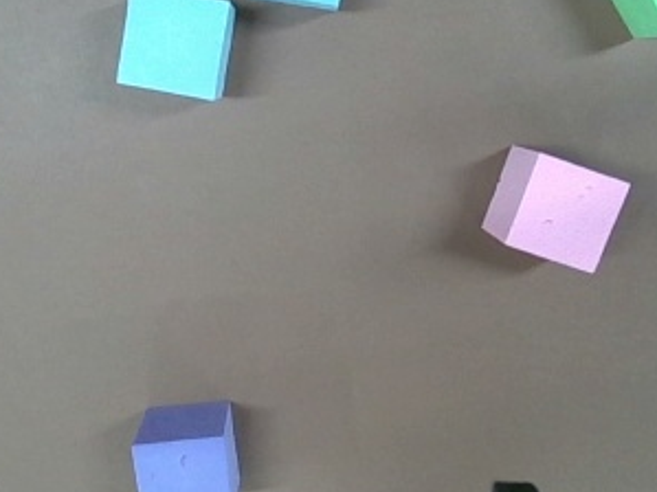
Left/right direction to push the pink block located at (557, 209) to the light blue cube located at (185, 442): left.
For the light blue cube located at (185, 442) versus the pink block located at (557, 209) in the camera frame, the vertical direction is down.
